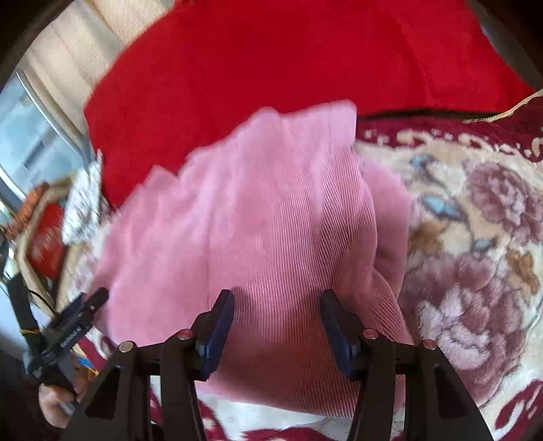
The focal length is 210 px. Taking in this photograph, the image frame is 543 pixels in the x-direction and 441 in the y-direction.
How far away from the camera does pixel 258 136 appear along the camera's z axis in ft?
0.629

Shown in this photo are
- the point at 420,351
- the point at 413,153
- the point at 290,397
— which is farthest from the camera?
the point at 413,153

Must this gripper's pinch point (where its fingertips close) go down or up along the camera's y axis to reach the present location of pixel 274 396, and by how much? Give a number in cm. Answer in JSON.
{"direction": "down", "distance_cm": 4.4}

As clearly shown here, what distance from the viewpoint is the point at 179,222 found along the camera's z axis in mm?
206

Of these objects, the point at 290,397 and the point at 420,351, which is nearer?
the point at 420,351

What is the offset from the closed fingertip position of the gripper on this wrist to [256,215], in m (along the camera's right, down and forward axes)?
(-0.015, -0.053, 0.022)

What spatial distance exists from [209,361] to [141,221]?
23.4 cm

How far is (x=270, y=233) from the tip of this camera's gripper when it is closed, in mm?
41

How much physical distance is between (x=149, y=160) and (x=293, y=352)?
23.01 inches

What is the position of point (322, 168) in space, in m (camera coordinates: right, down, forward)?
(0.034, -0.051, 0.142)

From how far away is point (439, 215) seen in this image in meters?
0.145

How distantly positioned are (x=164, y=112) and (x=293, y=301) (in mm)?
539

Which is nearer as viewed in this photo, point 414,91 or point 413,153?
point 413,153

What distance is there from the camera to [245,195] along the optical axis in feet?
0.545

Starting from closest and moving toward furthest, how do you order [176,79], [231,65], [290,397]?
[290,397], [231,65], [176,79]

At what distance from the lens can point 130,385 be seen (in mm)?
42

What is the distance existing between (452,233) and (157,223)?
0.307 m

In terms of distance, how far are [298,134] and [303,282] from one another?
0.135 m

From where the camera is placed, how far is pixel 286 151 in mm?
169

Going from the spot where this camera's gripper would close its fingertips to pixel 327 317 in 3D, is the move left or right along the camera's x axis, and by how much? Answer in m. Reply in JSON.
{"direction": "right", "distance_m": 0.023}

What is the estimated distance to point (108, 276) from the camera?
216 millimetres

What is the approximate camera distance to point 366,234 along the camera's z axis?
0.354ft

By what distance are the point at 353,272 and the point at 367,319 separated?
2.6 cm

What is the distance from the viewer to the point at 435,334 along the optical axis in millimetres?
101

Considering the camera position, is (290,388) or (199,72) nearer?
(290,388)

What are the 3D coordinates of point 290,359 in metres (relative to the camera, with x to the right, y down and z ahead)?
(0.008, 0.061, 0.093)

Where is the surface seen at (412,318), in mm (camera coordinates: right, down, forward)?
(97, 57, 117)
